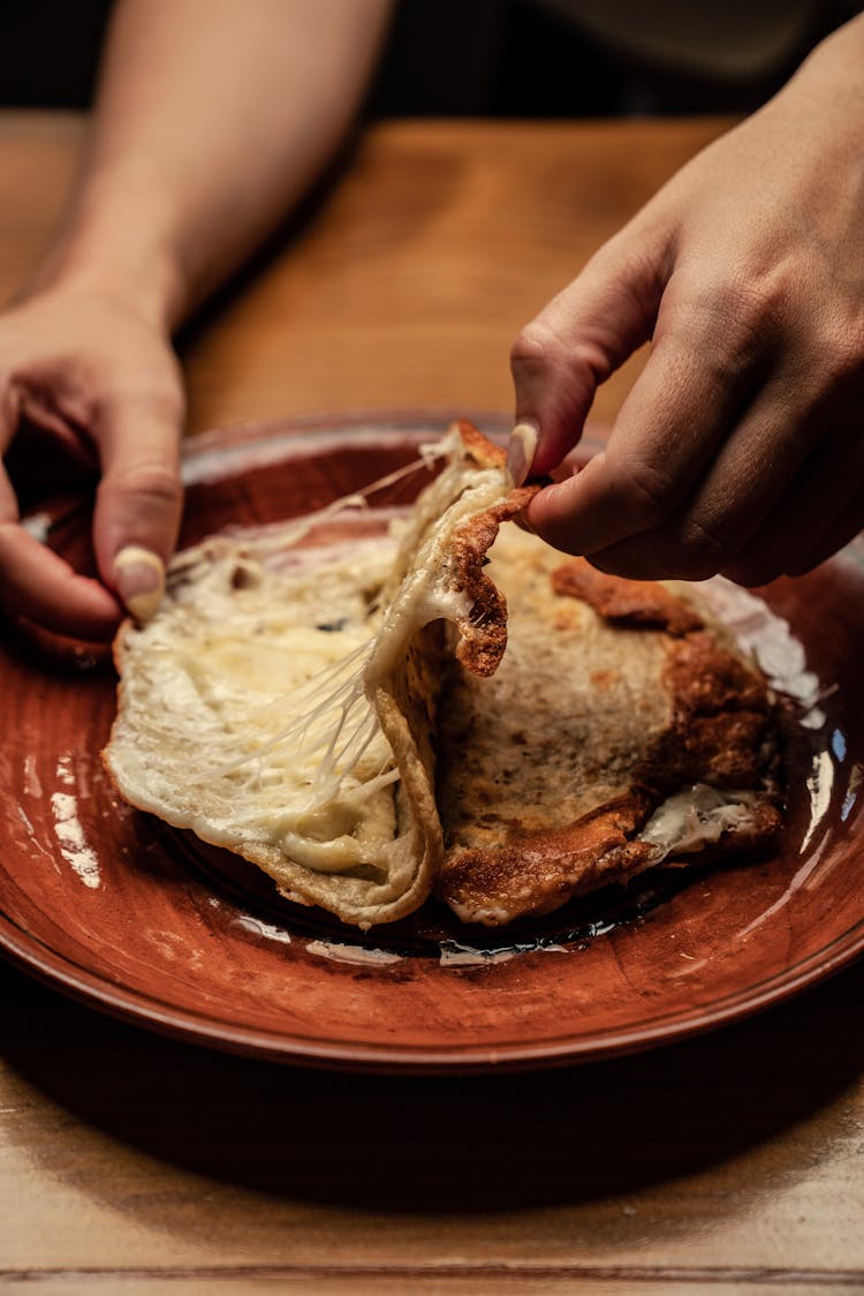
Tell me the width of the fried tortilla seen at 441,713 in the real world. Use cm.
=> roughly 16.5 centimetres
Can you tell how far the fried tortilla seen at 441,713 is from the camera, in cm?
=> It's roughly 51.7 centimetres from the lens.
